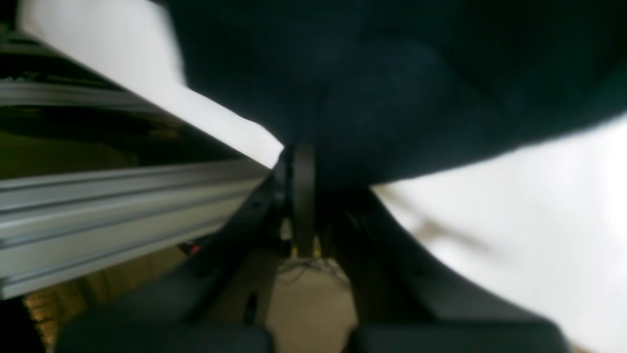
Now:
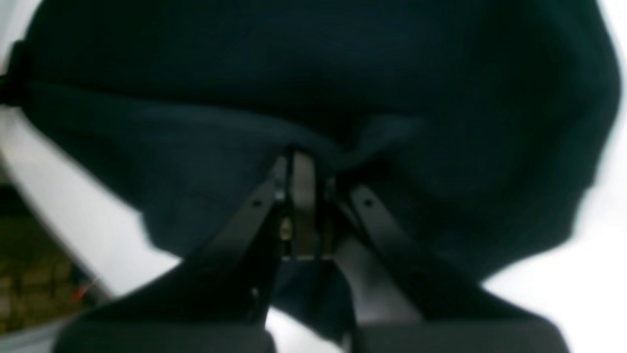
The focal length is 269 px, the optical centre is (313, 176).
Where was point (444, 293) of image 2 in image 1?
on the gripper
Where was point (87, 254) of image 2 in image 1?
[154, 95]
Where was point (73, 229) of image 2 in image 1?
[135, 71]
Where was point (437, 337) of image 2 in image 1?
on the gripper
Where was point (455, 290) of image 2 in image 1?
on the gripper
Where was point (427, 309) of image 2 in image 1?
on the gripper
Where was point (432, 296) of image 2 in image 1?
on the gripper
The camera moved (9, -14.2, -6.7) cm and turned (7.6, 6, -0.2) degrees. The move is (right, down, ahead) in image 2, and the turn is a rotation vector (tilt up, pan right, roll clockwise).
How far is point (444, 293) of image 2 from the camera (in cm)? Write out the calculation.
Same point in image 1: it moves with the camera, so can't triangulate
Depth ≈ 5.3 cm
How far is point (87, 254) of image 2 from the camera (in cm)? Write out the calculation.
Same point in image 1: (154, 95)
Lens distortion: small
Corrected for the turn = (154, 95) rotated by (-7.6, -6, 0.2) degrees = (120, 128)
Shift in y = 128 - 254 = -126 px
Pixels from centre = 128 - 176 = -48 px
Depth = (focal length × move down - pixels from centre × move ahead) / shift = (269 × (-14.2) - (-48) × (-6.7)) / (-126) = (-3819.8 - 321.6) / (-126) = -4141.4 / (-126) = 32.9 cm
